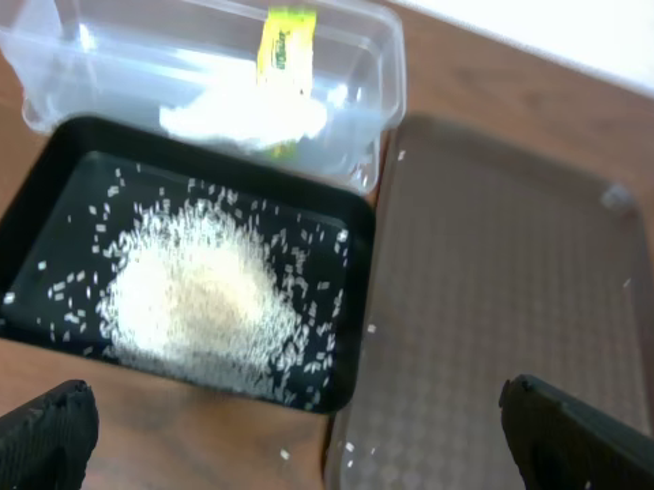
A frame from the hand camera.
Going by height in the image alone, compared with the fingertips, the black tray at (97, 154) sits higher.
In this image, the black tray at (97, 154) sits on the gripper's left.
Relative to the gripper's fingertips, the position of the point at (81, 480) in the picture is lower.
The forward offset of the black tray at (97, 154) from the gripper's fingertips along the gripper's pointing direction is 31.2 cm.
